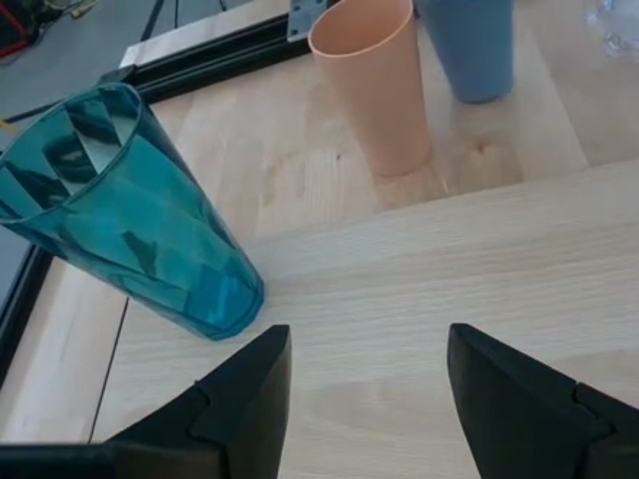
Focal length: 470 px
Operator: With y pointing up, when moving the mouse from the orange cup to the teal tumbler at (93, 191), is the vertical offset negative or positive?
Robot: negative
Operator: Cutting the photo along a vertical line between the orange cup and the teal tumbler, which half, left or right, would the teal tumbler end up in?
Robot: left
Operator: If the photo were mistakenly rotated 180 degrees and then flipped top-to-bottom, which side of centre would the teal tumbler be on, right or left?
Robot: right
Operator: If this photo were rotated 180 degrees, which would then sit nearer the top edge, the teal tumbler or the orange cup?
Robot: the teal tumbler
